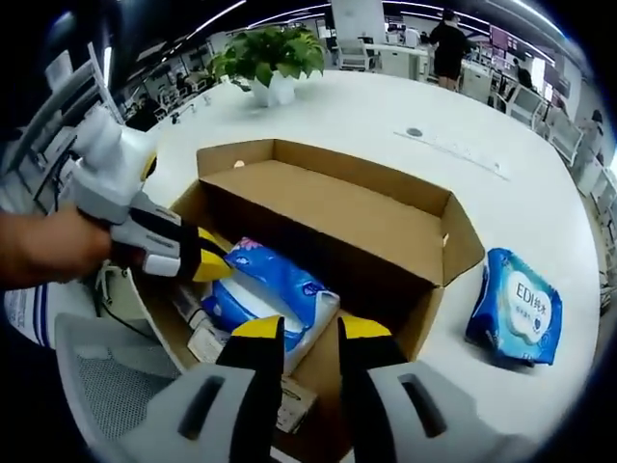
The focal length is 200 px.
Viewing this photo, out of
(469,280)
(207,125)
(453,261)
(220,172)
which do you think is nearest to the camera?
(453,261)

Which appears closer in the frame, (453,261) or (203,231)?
(453,261)

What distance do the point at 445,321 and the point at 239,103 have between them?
36.91 inches

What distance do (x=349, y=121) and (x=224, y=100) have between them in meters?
0.76

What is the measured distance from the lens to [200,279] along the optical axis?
16.9 centimetres

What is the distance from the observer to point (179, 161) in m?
0.49

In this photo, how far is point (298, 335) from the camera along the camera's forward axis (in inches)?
5.90

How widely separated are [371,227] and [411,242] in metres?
0.04

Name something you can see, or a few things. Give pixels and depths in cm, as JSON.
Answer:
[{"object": "box", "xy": [386, 207], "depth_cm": 22.5}]

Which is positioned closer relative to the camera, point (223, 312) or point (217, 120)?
point (223, 312)

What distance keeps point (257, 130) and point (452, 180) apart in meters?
0.47

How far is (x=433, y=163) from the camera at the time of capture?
311 mm

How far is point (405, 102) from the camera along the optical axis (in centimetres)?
49.2

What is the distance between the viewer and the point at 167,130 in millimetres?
796

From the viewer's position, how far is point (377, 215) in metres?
0.20

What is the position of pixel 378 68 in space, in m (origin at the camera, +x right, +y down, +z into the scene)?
(1.057, -2.431, 2.263)

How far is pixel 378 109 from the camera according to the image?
470 mm

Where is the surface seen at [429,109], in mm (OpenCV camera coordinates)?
(363, -358, 456)
